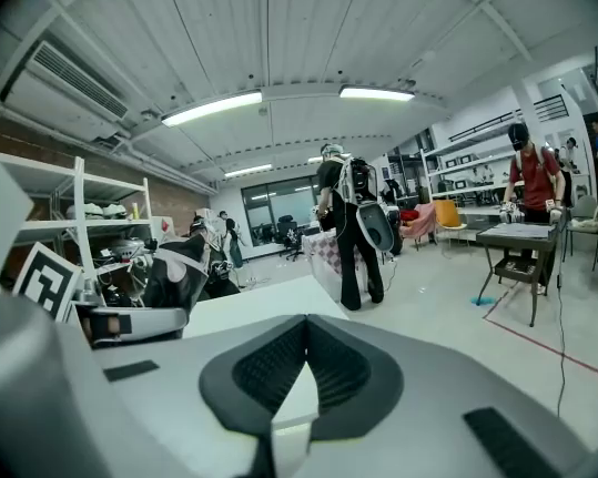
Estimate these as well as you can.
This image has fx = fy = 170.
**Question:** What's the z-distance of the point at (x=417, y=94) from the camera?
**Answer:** About 78.6 inches.

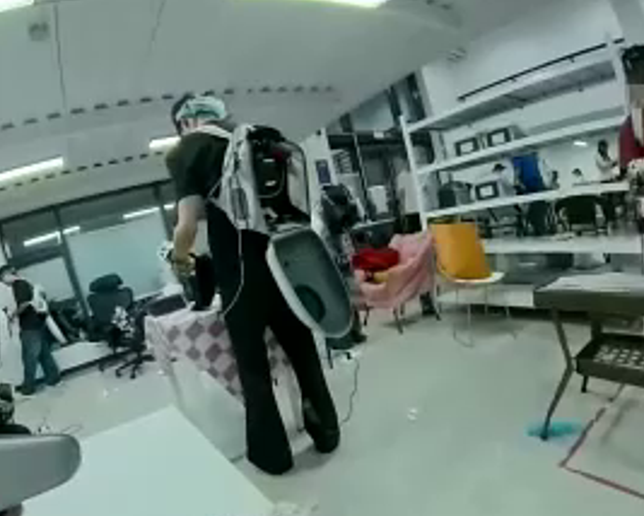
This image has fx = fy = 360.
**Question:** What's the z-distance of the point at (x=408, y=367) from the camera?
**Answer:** About 99.6 inches.

